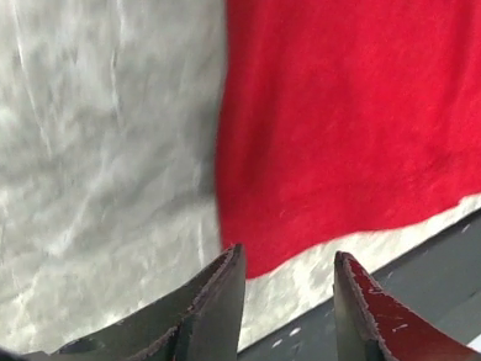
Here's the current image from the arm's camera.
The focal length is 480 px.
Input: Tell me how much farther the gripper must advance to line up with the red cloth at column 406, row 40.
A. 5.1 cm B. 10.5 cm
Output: B
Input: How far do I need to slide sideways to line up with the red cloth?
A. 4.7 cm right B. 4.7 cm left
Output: A
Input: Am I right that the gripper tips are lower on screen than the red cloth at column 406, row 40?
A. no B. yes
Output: B
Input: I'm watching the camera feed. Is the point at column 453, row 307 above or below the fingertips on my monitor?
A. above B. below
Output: B
